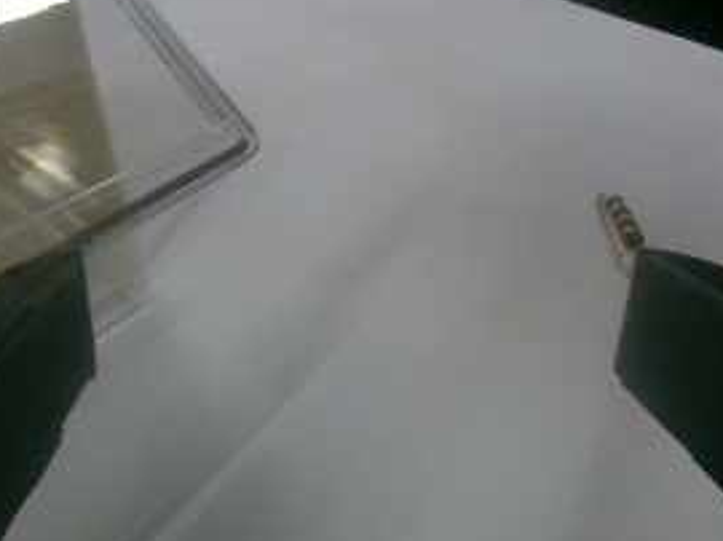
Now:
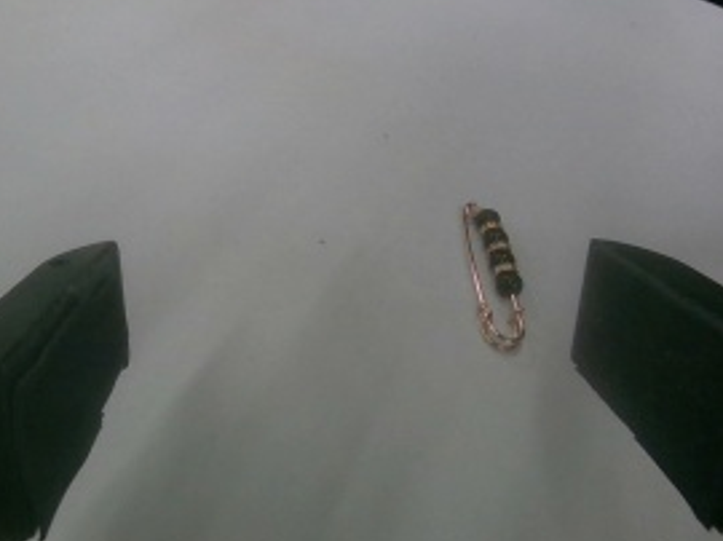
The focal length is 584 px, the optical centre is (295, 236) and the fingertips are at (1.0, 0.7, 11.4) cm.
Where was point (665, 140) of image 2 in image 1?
out of view
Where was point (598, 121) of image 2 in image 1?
[695, 152]
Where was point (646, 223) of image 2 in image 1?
out of view
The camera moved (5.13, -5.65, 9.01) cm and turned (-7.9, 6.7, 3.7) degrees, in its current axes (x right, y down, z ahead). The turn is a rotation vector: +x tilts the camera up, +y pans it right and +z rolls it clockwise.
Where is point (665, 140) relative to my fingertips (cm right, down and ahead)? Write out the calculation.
In image 1: out of view, so can't triangulate
Estimated depth: about 24.6 cm
Right of the camera: about 15.8 cm
Down from the camera: about -4.1 cm
From the fingertips = (right, down, depth) - fingertips = (15.8, -4.1, 24.6) - (1.0, 0.7, 11.4) = (14.8, -4.8, 13.2) cm
Between the fingers? no
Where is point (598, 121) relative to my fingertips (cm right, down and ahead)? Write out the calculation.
In image 1: (695, 152)
Lens distortion: small
Without the rotation = (695, 152) rotated by (7.9, -6.7, -3.7) degrees = (604, 54)
Shift in y = 54 - 121 = -67 px
Pixels from centre = 54 - 236 = -182 px
Depth = (focal length * move down - pixels from centre * move ahead) / shift = (584 * (-5.65) - (-182) * 9.01) / (-67) = (-3299.6 - (-1639.82)) / (-67) = -1659.78 / (-67) = 24.8 cm
Right of the camera = (x - centre x) * depth / focal length = (598 - 295) * 24.8 / 584 = 12.9 cm
Down from the camera = (y - centre y) * depth / focal length = (121 - 236) * 24.8 / 584 = -4.9 cm
From the fingertips = (right, down, depth) - fingertips = (12.9, -4.9, 24.8) - (1.0, 0.7, 11.4) = (11.9, -5.6, 13.4) cm
Between the fingers? no
